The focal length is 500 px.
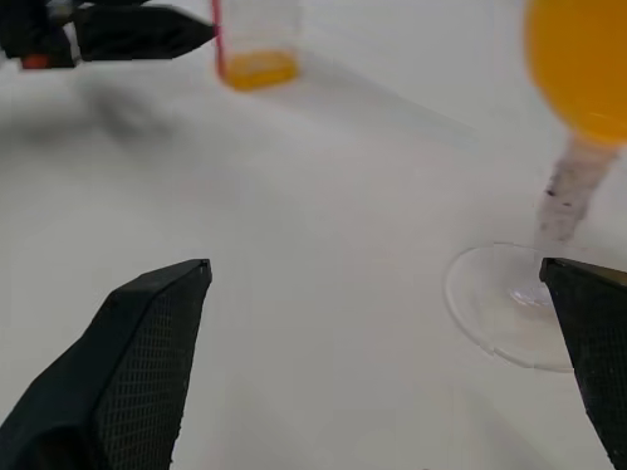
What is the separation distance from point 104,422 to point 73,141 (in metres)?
0.27

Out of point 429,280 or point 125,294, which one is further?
point 429,280

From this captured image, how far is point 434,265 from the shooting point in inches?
8.87

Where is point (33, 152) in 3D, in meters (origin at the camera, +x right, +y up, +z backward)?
(-0.156, 0.046, -0.278)

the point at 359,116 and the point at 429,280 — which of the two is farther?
the point at 359,116

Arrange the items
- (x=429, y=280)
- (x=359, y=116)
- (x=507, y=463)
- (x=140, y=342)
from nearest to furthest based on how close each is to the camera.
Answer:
1. (x=140, y=342)
2. (x=507, y=463)
3. (x=429, y=280)
4. (x=359, y=116)

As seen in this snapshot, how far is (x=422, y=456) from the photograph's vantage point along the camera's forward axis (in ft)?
0.53

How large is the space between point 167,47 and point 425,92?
176mm

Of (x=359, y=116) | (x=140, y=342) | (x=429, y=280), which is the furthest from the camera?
(x=359, y=116)

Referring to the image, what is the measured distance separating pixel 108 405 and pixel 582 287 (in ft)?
0.26

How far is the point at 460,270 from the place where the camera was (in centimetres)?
22.2

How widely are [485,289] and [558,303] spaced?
123mm

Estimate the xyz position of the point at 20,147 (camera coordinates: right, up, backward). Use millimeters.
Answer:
(-165, 49, -281)

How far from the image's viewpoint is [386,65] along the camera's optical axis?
0.38m

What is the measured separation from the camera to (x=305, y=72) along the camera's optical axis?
36.4 cm

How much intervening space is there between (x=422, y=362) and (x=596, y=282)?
0.12 m

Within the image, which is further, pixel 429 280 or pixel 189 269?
pixel 429 280

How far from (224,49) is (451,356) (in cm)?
25.8

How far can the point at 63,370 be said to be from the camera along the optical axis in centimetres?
6.3

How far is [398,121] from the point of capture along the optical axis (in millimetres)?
318

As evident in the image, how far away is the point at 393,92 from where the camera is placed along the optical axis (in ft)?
1.14

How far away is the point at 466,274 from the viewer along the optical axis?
0.726 feet

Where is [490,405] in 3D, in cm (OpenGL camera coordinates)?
(6.3, -6.0, -17.5)
